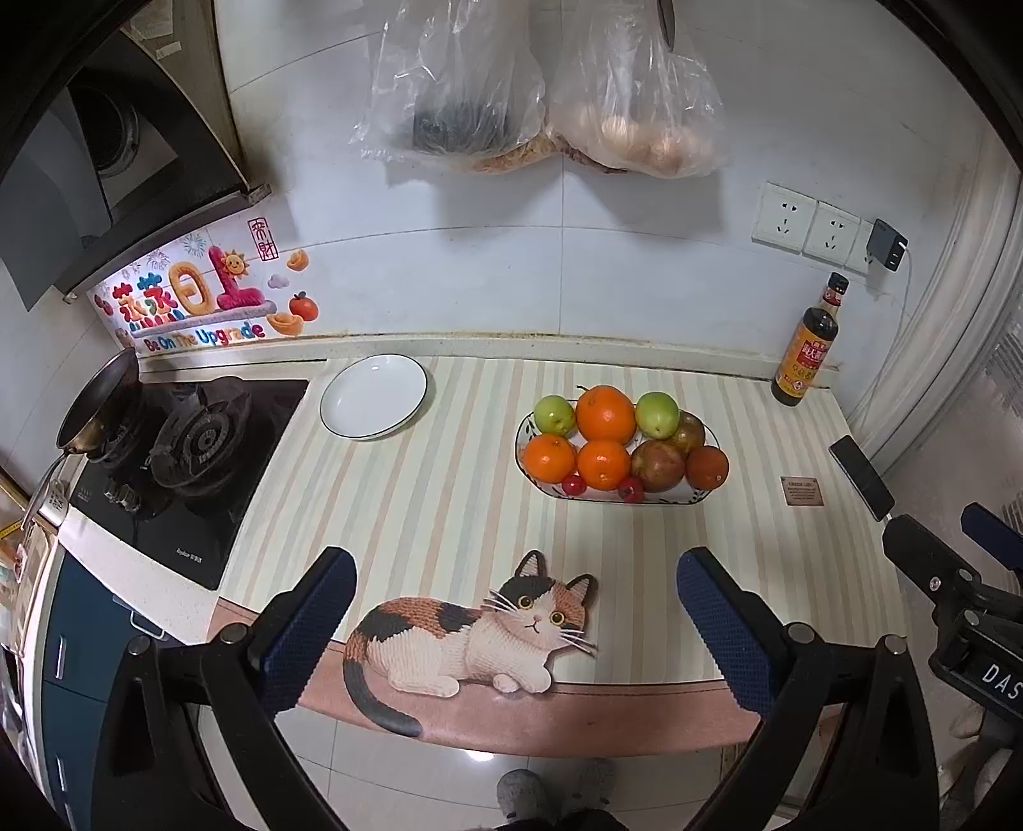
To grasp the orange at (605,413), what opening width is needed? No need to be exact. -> ~7 cm
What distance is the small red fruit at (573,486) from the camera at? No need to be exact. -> ~44 cm
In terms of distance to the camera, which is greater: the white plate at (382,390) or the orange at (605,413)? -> the white plate
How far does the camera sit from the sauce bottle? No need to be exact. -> ~44 cm
